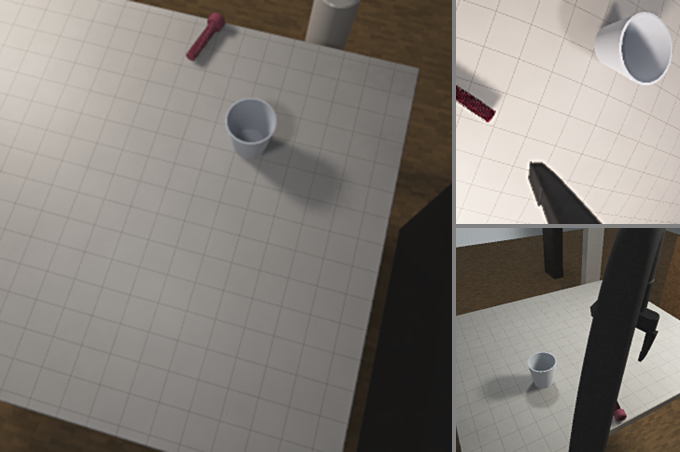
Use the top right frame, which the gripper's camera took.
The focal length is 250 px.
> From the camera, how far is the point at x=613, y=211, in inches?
18.2 in
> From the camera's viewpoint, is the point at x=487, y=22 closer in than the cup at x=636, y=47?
yes
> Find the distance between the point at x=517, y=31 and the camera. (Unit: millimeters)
309 mm
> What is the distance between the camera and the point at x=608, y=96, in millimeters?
384 mm
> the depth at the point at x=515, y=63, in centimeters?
31.9 cm
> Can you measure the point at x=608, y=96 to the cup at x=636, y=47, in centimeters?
8.4 cm
